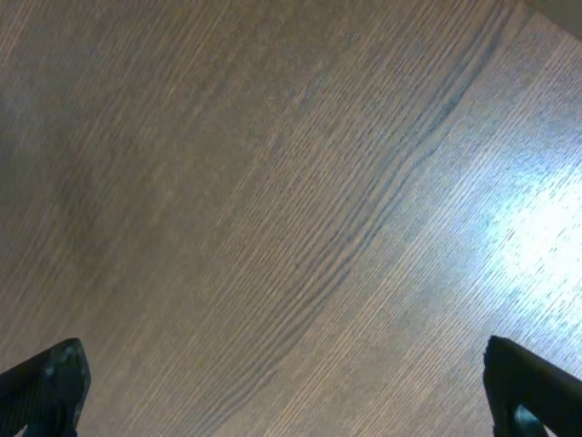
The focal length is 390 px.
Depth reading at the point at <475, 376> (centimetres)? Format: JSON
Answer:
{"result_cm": 28.4}
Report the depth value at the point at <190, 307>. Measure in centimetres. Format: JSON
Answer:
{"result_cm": 28.2}
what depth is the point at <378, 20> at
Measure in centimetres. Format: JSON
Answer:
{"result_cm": 25.6}
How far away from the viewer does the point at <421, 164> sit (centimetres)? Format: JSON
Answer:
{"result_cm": 26.6}
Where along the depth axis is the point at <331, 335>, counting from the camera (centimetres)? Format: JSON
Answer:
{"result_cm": 28.3}
